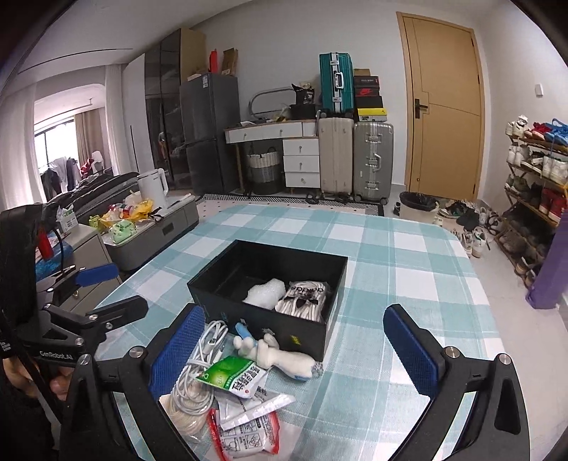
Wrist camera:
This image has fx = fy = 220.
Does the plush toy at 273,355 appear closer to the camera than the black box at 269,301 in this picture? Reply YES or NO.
YES.
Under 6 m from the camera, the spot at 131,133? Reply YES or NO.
YES.
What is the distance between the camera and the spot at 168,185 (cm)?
271 cm.
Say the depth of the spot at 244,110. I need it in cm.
217 cm.
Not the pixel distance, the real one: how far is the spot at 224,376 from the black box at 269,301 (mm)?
132 mm.
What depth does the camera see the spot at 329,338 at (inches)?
10 in.
